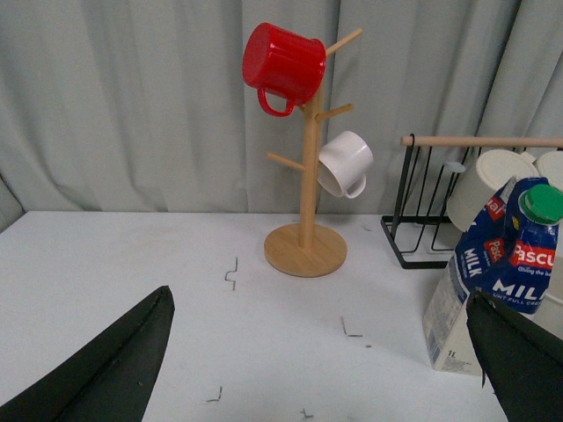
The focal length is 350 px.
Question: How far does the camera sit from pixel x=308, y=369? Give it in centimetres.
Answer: 36.8 cm.

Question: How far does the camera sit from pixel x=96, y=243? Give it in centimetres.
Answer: 55.6 cm.

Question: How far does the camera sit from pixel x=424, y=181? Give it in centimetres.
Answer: 55.6 cm.

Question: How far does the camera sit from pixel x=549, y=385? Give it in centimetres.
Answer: 7.3 cm.

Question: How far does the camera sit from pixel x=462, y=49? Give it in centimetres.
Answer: 46.4 cm.

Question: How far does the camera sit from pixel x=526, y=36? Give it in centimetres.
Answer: 45.3 cm.

